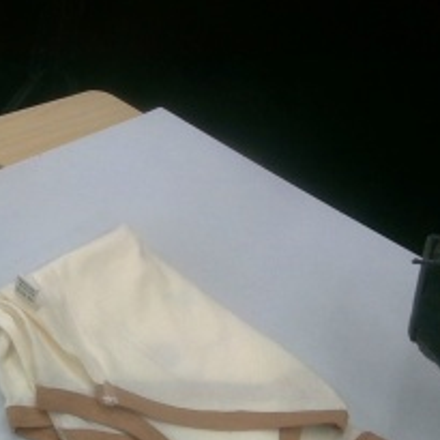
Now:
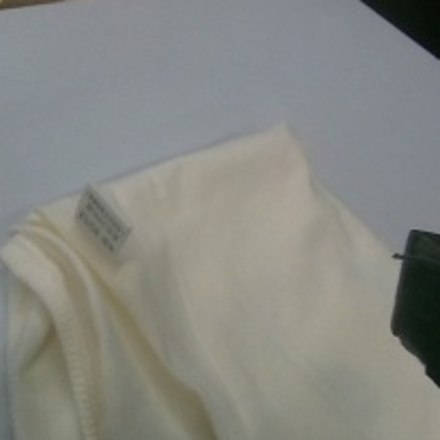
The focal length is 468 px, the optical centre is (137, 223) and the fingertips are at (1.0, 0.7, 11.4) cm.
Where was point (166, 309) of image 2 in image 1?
[65, 326]
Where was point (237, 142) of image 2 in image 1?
[98, 239]
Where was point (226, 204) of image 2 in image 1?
[94, 272]
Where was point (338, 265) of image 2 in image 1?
[158, 294]
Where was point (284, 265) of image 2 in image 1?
[127, 298]
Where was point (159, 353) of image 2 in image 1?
[60, 344]
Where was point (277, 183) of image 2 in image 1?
[122, 257]
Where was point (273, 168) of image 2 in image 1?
[119, 249]
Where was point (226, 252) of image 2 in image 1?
[95, 296]
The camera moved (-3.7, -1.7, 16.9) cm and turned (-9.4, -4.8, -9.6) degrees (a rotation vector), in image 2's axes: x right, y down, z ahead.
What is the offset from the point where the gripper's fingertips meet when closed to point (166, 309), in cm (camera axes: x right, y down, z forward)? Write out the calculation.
Match in image 1: (65, 326)
Lens distortion: small
Without the rotation = (65, 326) rotated by (9.4, 4.8, 9.6) degrees = (96, 238)
Disparity in y = 238 − 309 = -71 px
Pixels from centre = 238 − 223 = 15 px
Depth = (focal length × move down − pixels from centre × move ahead) / disparity = (468 × (-1.7) − 15 × 16.9) / (-71) = (-795.6 − 253.5) / (-71) = -1049.1 / (-71) = 14.8 cm
Right of the camera = (x − centre x) × depth / focal length = (166 − 137) × 14.8 / 468 = 0.9 cm
Down from the camera = (y − centre y) × depth / focal length = (309 − 223) × 14.8 / 468 = 2.7 cm
From the fingertips = (right, down, depth) − fingertips = (0.9, 2.7, 14.8) − (1.0, 0.7, 11.4) = (-0.1, 2.0, 3.4) cm
Between the fingers? no
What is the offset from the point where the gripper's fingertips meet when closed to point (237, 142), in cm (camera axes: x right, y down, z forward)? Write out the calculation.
Match in image 1: (98, 239)
Lens distortion: small
Without the rotation = (98, 239) rotated by (9.4, 4.8, 9.6) degrees = (141, 159)
Disparity in x = 141 − 237 = -96 px
Pixels from centre = 141 − 137 = 4 px
Depth = (focal length × move right − pixels from centre × move ahead) / disparity = (468 × (-3.7) − 4 × 16.9) / (-96) = (-1731.6 − 67.6) / (-96) = -1799.2 / (-96) = 18.7 cm
Right of the camera = (x − centre x) × depth / focal length = (237 − 137) × 18.7 / 468 = 4.0 cm
Down from the camera = (y − centre y) × depth / focal length = (142 − 223) × 18.7 / 468 = -3.2 cm
From the fingertips = (right, down, depth) − fingertips = (4.0, -3.2, 18.7) − (1.0, 0.7, 11.4) = (3.0, -3.9, 7.3) cm
Between the fingers? no
